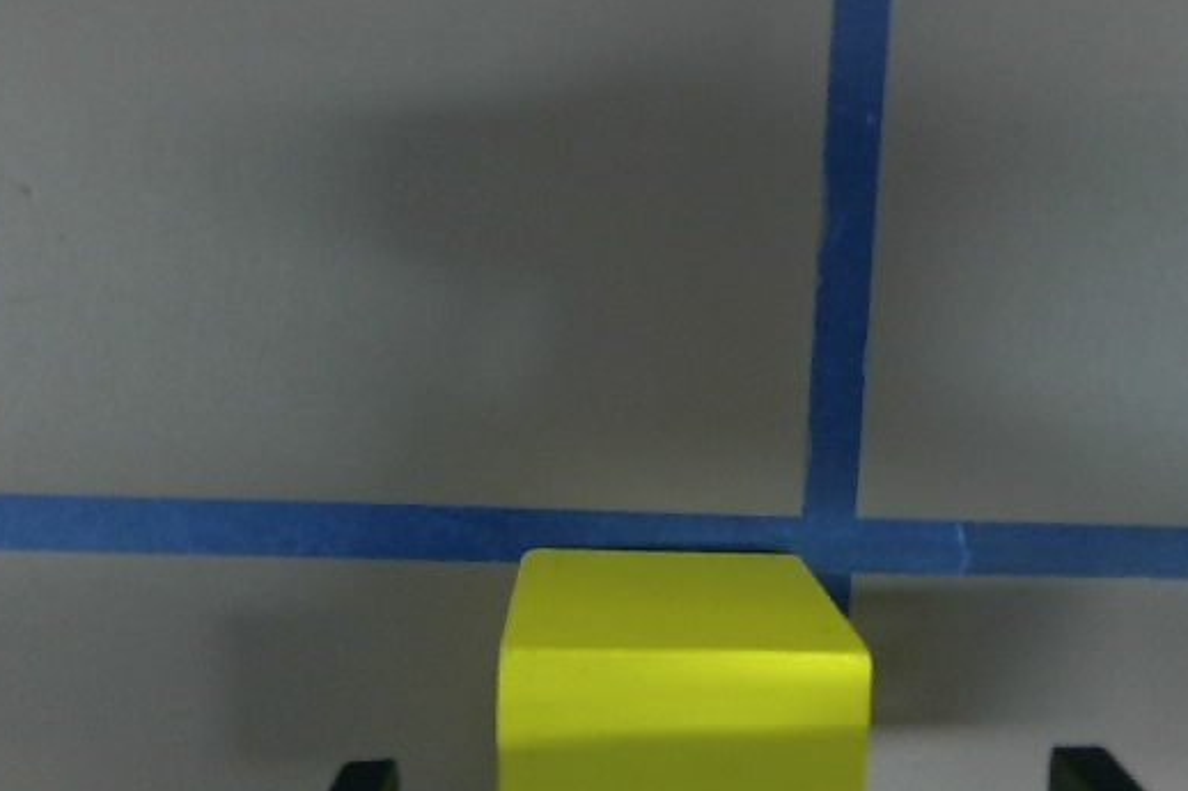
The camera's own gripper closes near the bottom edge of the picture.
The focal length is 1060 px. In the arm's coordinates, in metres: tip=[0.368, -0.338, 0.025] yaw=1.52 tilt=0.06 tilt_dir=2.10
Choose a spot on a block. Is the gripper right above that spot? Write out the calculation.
Block: at (686, 693)
Spot straight below the gripper: (717, 779)
Offset right in the picture ~ -0.006 m
Offset up in the picture ~ 0.020 m
Picture right, in the arm's axes = (cos(yaw), sin(yaw)) = (cos(1.52), sin(1.52)) = (0.051, 0.999)
Picture up, in the arm's axes = (-sin(yaw), cos(yaw)) = (-0.999, 0.051)
Move = offset right * picture right + offset up * picture up = -0.006 * (0.051, 0.999) + 0.020 * (-0.999, 0.051) = (-0.020, -0.005) m
Goal = tip + move = (0.368, -0.338) + (-0.020, -0.005) = (0.348, -0.343) m
Distance to move = sqrt((-0.020)**2 + (-0.005)**2) = 0.021 m
Lined up (within 0.02 m)? 0.021 >= 0.02, so no
